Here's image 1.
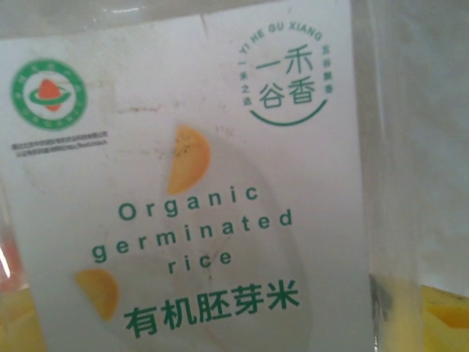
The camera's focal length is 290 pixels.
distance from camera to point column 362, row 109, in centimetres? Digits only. 12.5
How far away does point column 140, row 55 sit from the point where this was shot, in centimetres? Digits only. 6.9
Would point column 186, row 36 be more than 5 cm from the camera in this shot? Yes
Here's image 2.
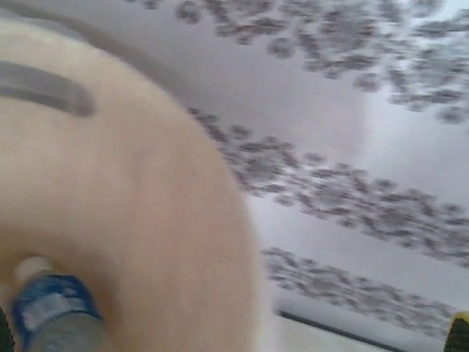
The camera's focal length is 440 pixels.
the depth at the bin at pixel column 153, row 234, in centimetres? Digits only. 27.9
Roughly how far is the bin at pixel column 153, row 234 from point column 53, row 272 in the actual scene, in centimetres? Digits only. 13.9
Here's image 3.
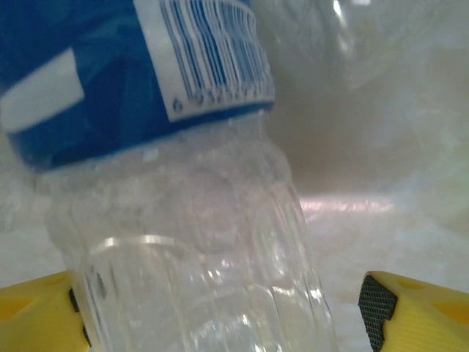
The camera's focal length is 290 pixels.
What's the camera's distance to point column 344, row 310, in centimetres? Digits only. 14.5
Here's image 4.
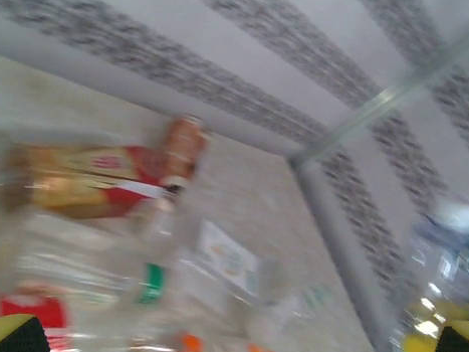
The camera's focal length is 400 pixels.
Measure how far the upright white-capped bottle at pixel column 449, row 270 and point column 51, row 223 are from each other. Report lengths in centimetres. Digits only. 31.8
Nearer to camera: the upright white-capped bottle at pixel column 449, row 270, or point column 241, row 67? upright white-capped bottle at pixel column 449, row 270
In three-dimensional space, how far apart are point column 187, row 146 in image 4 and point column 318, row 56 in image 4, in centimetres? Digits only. 29.0
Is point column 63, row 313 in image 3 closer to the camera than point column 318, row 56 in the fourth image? Yes
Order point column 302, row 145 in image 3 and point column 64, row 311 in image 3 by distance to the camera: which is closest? point column 64, row 311 in image 3
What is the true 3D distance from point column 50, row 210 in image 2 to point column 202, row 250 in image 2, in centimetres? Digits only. 16.1
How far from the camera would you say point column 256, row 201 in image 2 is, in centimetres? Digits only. 38.3
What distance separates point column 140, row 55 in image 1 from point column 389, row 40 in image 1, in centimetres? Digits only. 10.9
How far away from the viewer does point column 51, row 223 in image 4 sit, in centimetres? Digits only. 32.6
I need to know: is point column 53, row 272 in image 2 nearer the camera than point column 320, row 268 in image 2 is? Yes
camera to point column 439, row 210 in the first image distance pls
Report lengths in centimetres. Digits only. 13.2
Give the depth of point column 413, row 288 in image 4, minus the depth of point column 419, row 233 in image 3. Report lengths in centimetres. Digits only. 19.0
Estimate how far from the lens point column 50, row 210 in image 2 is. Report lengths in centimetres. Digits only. 33.0
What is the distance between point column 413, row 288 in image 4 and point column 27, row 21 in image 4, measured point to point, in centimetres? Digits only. 46.2
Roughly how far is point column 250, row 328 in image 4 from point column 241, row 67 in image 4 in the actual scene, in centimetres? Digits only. 37.7
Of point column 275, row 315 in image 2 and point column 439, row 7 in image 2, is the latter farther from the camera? No
